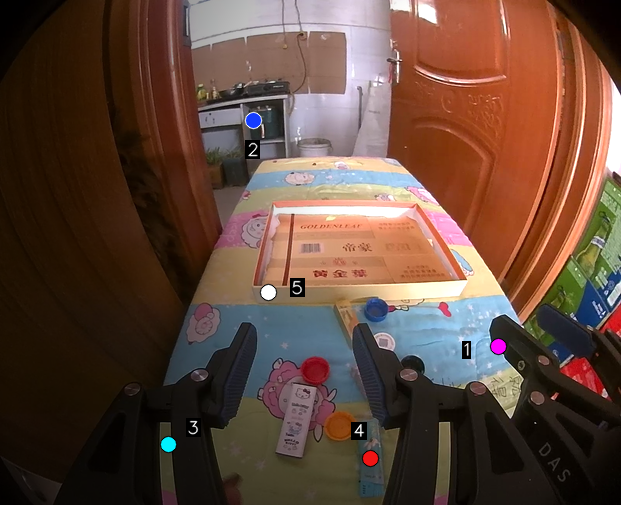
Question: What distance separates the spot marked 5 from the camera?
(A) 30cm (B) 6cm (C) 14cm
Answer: (A) 30cm

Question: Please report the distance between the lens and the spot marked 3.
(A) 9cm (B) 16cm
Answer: (B) 16cm

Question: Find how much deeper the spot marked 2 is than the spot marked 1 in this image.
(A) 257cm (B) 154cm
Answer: (B) 154cm

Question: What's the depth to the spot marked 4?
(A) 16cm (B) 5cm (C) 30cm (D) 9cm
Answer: (A) 16cm

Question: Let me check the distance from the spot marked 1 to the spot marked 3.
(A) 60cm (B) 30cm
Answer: (B) 30cm

